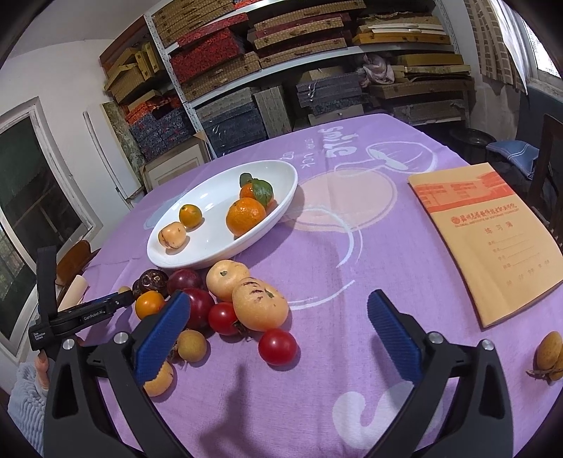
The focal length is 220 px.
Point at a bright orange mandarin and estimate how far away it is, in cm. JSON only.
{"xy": [247, 212], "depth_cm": 23.6}
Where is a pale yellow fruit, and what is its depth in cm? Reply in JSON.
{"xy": [192, 344], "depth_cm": 15.2}
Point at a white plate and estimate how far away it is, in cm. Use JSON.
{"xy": [212, 242], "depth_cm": 28.2}
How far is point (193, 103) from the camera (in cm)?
117.1
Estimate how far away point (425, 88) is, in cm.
82.0
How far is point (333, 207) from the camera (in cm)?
26.3
